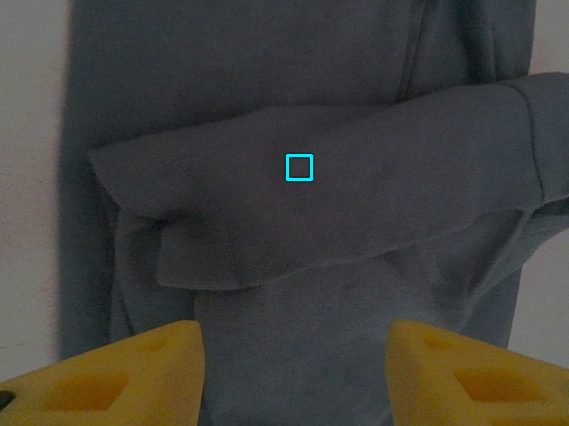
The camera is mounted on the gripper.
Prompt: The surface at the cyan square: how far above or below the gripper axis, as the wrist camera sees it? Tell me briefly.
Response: Roughly 1.3 centimetres up.

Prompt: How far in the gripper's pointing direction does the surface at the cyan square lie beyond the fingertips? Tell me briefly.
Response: 6.2 centimetres in the pointing direction.

